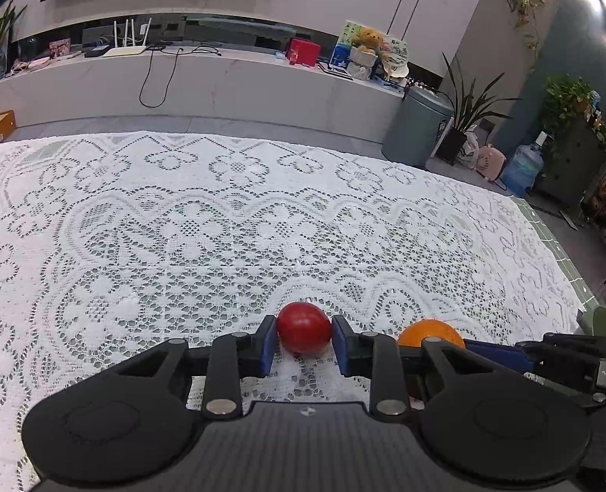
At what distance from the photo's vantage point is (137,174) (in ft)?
0.766

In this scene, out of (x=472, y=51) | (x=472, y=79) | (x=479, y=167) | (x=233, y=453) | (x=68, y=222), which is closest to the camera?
(x=233, y=453)

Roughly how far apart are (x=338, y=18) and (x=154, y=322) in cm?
161.8

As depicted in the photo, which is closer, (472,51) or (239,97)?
(239,97)

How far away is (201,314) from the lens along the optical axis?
0.164 m

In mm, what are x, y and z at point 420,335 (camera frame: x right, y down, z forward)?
(69, 52, 154)

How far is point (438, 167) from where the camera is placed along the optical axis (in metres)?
1.571

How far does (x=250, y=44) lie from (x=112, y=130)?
32.21 inches

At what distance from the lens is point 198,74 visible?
1.054 m

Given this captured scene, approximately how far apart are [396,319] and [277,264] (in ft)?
0.317

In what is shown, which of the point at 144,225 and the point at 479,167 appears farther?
the point at 479,167

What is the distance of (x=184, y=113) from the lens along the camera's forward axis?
46.05 inches

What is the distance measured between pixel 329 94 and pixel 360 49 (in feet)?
1.095

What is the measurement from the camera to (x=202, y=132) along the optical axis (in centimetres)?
112.7

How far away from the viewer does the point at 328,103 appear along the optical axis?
4.245 feet

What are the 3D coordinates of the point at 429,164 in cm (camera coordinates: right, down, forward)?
(74.4, -48.3, 154.6)

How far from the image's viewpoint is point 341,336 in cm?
12.0

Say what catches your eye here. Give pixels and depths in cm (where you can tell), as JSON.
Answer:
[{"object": "white lace cloth", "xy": [228, 227]}, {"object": "red fruit", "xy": [304, 332], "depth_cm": 14.3}]
